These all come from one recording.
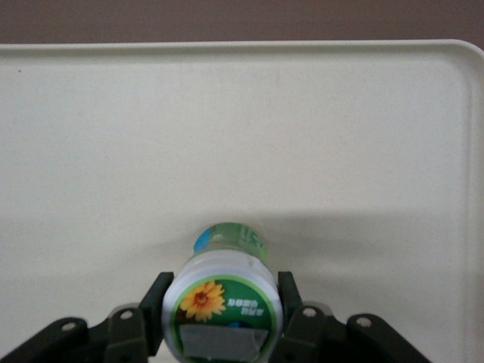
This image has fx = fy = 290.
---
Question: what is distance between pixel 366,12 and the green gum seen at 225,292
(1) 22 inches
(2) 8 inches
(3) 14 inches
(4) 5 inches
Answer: (2) 8 inches

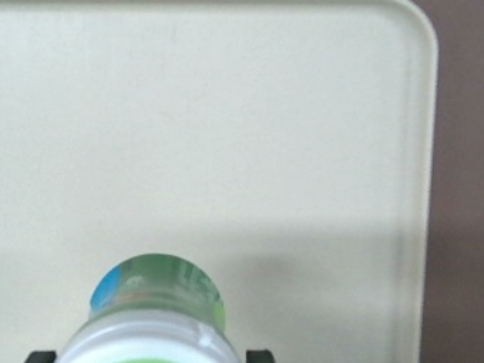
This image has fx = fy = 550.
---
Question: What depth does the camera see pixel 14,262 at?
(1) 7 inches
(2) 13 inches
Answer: (2) 13 inches

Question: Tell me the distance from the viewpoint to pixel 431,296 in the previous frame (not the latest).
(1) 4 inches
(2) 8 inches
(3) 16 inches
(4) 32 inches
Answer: (2) 8 inches

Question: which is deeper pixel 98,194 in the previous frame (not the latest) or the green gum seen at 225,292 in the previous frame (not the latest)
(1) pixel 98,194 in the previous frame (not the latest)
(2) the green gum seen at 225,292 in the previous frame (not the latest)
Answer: (1) pixel 98,194 in the previous frame (not the latest)

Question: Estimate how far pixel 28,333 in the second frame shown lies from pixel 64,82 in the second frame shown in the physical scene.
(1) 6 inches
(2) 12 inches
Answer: (1) 6 inches

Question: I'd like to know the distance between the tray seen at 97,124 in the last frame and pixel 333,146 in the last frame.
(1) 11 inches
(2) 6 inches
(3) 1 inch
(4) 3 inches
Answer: (2) 6 inches

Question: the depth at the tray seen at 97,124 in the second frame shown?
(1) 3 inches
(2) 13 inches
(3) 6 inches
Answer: (2) 13 inches

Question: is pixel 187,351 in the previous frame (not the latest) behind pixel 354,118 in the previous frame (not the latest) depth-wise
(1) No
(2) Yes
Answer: (1) No

